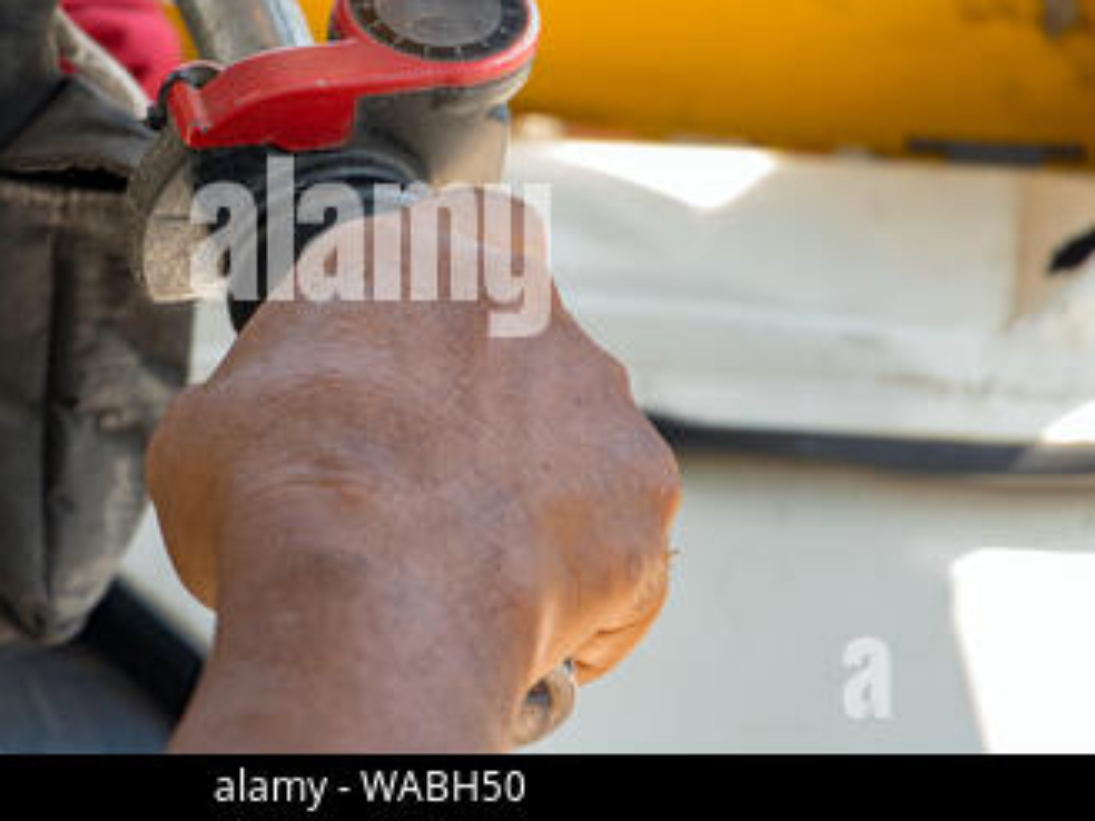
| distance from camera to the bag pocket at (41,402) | 541 millimeters. |
